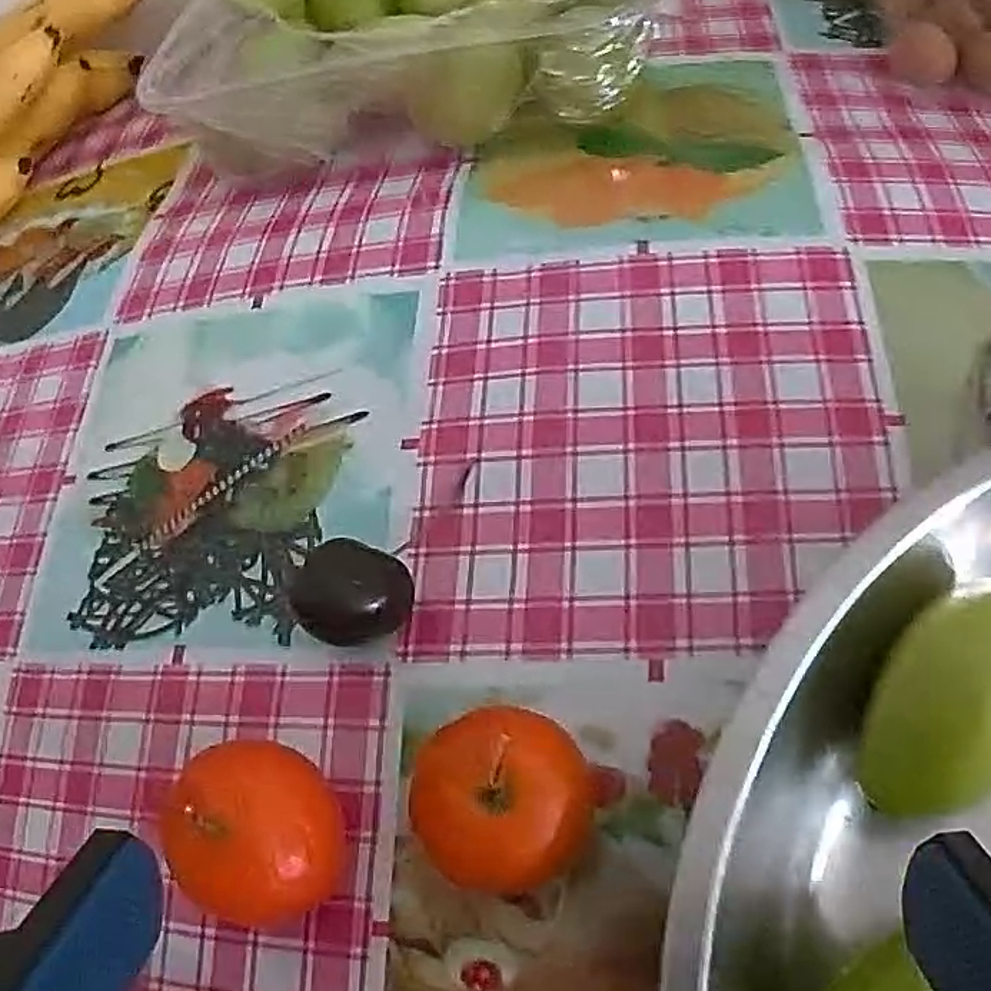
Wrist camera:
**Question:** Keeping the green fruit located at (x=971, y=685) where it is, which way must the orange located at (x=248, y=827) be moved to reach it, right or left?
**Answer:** Right

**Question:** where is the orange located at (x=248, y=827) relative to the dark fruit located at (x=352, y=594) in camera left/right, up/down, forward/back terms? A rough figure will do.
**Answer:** Left by 2 centimeters, down by 5 centimeters, back by 3 centimeters

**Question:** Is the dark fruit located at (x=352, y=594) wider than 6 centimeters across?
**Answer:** No

